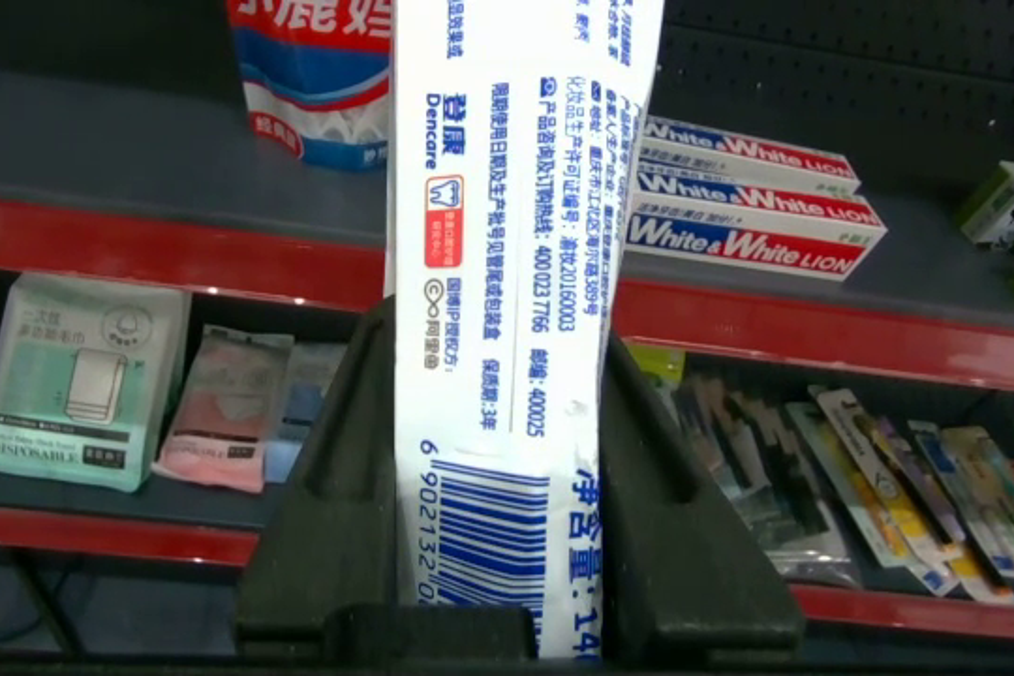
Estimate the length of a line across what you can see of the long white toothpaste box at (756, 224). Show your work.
Physical span ≈ 4.9 cm
Endpoints: (750, 266), (763, 187)
Span in the image = sqrt((763 - 750)^2 + (266 - 187)^2) = 80 px
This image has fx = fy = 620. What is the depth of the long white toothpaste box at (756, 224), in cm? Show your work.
Depth = focal length * physical span / span in the image = 620 * 4.9 / 80 = 38.0 cm
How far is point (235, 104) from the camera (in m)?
0.453
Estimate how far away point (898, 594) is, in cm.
70.3
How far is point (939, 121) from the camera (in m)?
0.590
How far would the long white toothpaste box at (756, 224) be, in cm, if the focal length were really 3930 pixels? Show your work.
Depth = focal length * physical span / span in the image = 3930 * 4.9 / 80 = 240.7 cm
